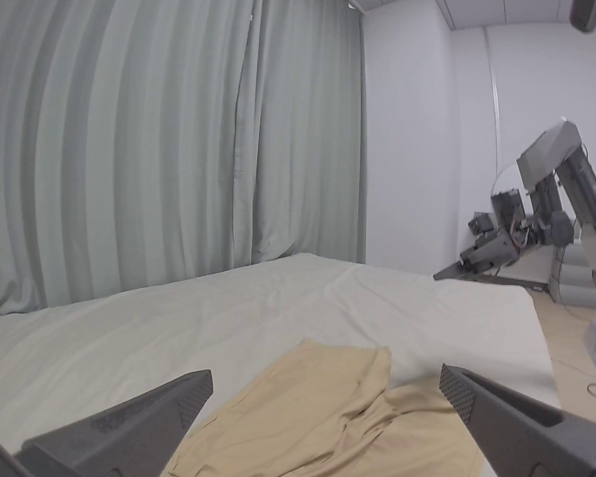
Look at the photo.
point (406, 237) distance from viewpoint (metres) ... 2.125
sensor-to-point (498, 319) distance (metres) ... 0.639
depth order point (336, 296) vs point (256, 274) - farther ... point (256, 274)
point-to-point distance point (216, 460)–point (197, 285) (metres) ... 0.951
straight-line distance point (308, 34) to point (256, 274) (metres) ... 1.828
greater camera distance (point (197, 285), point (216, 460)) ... point (197, 285)
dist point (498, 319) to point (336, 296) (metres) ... 0.605
